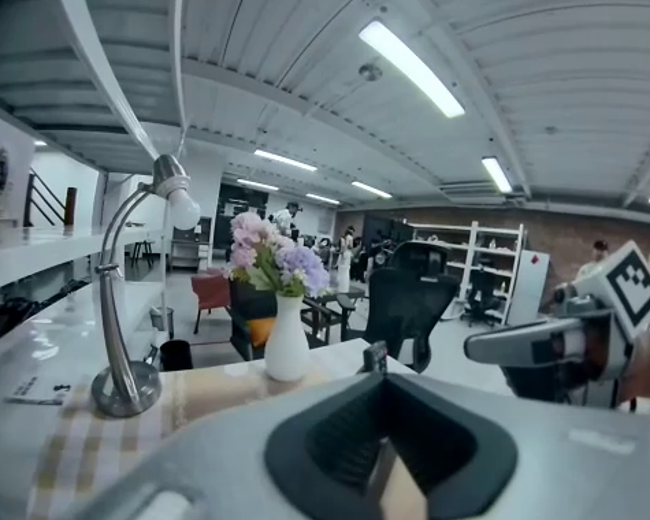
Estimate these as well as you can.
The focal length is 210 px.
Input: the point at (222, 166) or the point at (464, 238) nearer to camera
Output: the point at (464, 238)
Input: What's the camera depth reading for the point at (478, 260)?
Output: around 3.50 m
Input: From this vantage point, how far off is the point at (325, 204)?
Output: around 5.46 m
